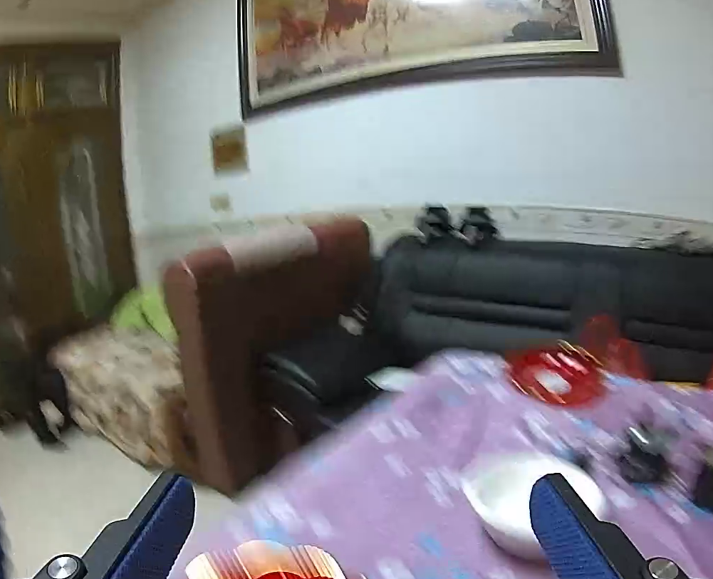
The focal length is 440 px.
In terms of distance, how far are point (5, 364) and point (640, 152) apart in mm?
3690

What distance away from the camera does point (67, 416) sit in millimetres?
2005

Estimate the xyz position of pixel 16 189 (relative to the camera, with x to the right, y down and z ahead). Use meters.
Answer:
(-2.288, -0.779, 2.258)

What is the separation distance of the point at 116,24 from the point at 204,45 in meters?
1.12

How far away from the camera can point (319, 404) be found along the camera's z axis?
1.36 meters

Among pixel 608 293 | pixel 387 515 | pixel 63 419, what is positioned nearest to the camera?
pixel 387 515

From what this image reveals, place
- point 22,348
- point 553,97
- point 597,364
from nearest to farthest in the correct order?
point 597,364
point 553,97
point 22,348

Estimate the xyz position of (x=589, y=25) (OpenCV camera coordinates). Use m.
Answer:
(0.900, -1.088, 1.330)

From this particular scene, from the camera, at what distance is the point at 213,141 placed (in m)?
2.53

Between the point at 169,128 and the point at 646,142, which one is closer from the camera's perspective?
the point at 646,142

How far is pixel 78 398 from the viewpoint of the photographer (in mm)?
1984

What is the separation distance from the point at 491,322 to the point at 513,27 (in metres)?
1.24

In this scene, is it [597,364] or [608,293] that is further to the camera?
[608,293]

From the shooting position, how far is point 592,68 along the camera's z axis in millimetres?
1386

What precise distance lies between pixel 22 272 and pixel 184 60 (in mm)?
1794

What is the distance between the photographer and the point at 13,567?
101.5 cm

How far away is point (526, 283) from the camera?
4.852 feet

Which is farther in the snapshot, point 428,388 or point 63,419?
point 63,419

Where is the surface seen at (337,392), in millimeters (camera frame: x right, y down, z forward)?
(-61, 338, 1409)

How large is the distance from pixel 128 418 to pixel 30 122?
7.447ft

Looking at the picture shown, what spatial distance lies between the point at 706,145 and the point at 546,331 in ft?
3.33

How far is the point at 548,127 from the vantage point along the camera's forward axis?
5.103 ft

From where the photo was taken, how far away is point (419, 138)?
6.091ft
